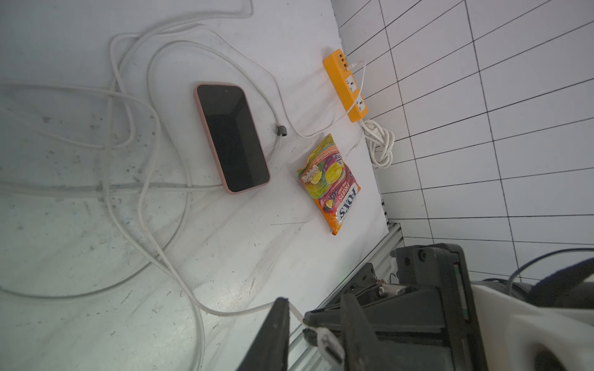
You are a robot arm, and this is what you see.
(1) How far away from the viewer does the phone seen at 232,138 sit?
Solution: 30.3 centimeters
(2) Depth estimate for the bright candy packet seen at 331,183, please.
Solution: 40.9 centimeters
(3) How much distance separates the camera from point 350,26?
Solution: 57.2 centimeters
(4) I'm wondering how far the phone seen at 232,138 is from the bright candy packet seen at 331,183.
Solution: 19.9 centimeters
(5) When you look at this picture and think about how far things are from the camera, which would you say is nearer, point 73,261 or point 201,211?
Solution: Point 73,261
(6) Estimate the camera's range to point 102,132.
Solution: 21.6 centimeters
